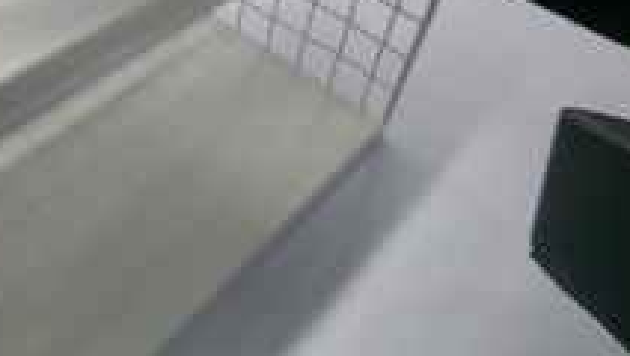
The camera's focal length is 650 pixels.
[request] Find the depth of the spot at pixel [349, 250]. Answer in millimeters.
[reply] 360 millimeters
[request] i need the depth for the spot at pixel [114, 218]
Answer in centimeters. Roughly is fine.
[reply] 32 centimeters
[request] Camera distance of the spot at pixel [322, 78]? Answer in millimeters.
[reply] 439 millimeters
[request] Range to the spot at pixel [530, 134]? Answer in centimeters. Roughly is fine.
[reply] 45 centimeters
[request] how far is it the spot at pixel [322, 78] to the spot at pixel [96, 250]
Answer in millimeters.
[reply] 201 millimeters
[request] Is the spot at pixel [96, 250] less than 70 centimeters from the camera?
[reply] yes
